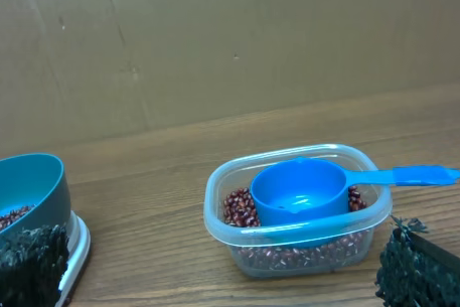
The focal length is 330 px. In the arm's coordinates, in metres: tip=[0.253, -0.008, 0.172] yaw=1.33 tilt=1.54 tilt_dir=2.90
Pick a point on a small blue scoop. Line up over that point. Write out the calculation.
Small blue scoop: pixel (299, 187)
Where the gripper would land: below the image
Offset right in the image ≈ 0.049 m
Offset up in the image ≈ 0.204 m
Image right, in the arm's axes = (cos(yaw), sin(yaw)) = (cos(1.33), sin(1.33)) = (0.238, 0.971)
Image up, in the arm's axes = (-sin(yaw), cos(yaw)) = (-0.971, 0.238)
Move = offset right * image right + offset up * image up = 0.049 * (0.238, 0.971) + 0.204 * (-0.971, 0.238) = (-0.186, 0.096) m
Goal = tip + move = (0.253, -0.008) + (-0.186, 0.096) = (0.067, 0.088) m
Distance to move = sqrt((-0.186)^2 + 0.096^2) = 0.209 m
Lined up before the move (within 0.02 m)? 0.209 >= 0.02, so no
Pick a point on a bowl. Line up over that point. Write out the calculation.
Bowl: pixel (20, 181)
Where the gripper would land: below the image
Offset right in the image ≈ -0.274 m
Offset up in the image ≈ 0.248 m
Image right, in the arm's axes = (cos(yaw), sin(yaw)) = (cos(1.33), sin(1.33)) = (0.238, 0.971)
Image up, in the arm's axes = (-sin(yaw), cos(yaw)) = (-0.971, 0.238)
Move = offset right * image right + offset up * image up = -0.274 * (0.238, 0.971) + 0.248 * (-0.971, 0.238) = (-0.306, -0.207) m
Goal = tip + move = (0.253, -0.008) + (-0.306, -0.207) = (-0.053, -0.215) m
Distance to move = sqrt((-0.306)^2 + (-0.207)^2) = 0.369 m
Lined up before the move (within 0.02 m)? 0.369 >= 0.02, so no
